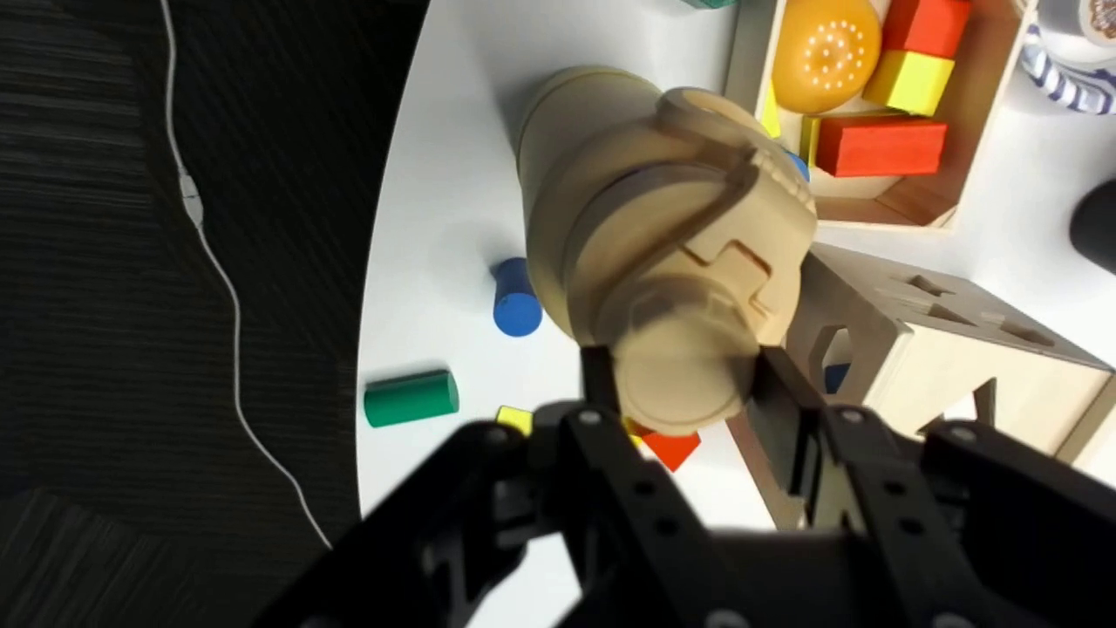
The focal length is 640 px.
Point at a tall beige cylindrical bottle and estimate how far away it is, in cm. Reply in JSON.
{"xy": [602, 193], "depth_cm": 19.2}
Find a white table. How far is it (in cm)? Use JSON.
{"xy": [445, 174], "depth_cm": 40.8}
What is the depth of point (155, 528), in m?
1.471
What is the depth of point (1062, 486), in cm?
10.4
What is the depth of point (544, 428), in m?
0.130
